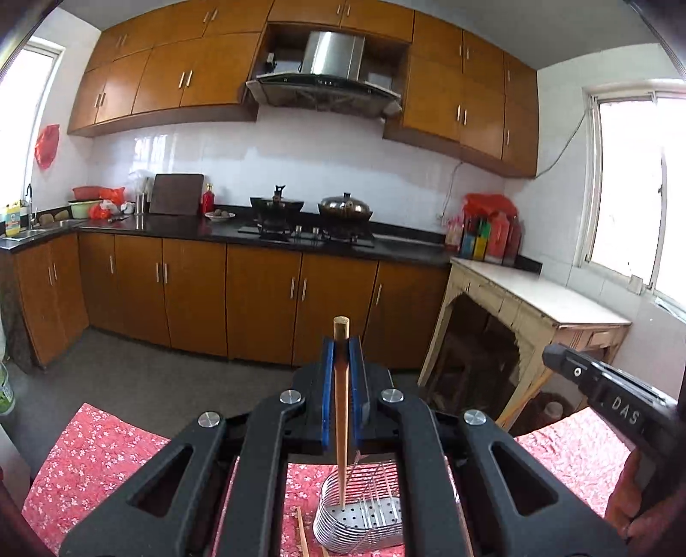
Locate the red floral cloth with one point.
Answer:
(94, 454)

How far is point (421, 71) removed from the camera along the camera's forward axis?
116.3cm

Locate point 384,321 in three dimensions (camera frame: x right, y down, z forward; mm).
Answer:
(224, 228, 1397)

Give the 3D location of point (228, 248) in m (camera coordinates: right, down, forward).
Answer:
(-0.541, -0.144, 1.175)

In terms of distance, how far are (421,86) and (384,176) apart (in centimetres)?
68.1

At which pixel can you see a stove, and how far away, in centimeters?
(309,236), 135.5 centimeters

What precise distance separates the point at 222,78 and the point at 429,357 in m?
1.995

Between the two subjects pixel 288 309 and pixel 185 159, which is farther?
pixel 185 159

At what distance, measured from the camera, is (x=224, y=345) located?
52.65 inches

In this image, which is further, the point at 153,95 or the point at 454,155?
the point at 454,155

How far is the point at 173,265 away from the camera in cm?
115.6

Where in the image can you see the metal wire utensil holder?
(360, 520)

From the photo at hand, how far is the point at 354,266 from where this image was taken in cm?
128.0

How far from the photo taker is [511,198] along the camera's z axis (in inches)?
68.85

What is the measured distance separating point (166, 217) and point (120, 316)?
2.357 ft

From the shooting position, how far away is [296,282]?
1269mm

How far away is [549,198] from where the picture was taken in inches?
52.58

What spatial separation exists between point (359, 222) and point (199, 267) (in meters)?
0.884

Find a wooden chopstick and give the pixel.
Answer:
[341,411]

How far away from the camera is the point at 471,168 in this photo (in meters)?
1.743

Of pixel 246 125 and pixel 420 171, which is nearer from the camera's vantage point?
pixel 246 125
